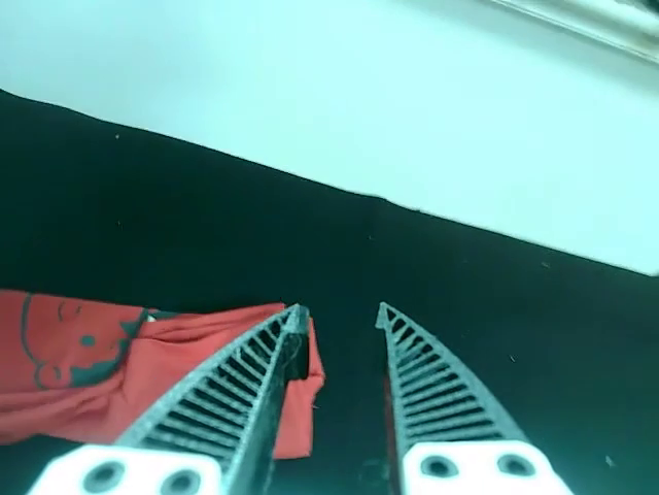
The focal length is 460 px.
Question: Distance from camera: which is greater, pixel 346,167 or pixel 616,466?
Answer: The more distant is pixel 346,167.

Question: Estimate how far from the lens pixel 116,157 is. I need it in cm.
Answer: Roughly 45 centimeters.

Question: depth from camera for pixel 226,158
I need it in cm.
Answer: The depth is 49 centimeters.

